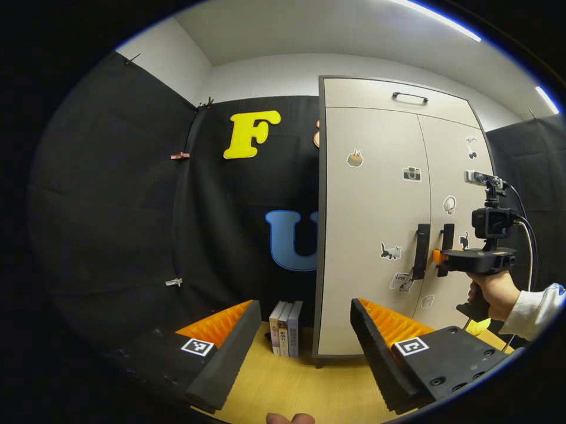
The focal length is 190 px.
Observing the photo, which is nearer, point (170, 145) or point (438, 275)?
point (438, 275)

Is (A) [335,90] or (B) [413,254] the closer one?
(B) [413,254]

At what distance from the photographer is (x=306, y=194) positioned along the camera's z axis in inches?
33.55

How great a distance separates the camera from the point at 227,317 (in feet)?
0.369

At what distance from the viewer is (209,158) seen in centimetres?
85.7

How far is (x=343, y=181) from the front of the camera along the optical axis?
0.407m

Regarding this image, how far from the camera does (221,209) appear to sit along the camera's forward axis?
0.858m

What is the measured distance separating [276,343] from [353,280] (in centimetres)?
48.2

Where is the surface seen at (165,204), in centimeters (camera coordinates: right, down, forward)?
(-52.3, -4.2, 73.2)

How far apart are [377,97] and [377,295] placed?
0.602 m

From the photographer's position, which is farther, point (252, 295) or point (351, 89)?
point (252, 295)

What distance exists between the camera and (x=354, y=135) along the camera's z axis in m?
0.403

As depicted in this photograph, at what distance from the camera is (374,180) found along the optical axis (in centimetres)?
38.9

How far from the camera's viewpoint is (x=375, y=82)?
0.389m

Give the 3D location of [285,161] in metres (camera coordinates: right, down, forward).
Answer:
(0.007, -0.268, 0.861)

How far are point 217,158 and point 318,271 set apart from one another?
752 mm

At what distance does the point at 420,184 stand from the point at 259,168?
2.241 feet

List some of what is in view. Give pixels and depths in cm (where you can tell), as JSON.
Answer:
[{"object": "wooden floor", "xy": [294, 388]}, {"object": "pale shoe cabinet", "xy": [377, 235], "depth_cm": 38.6}]
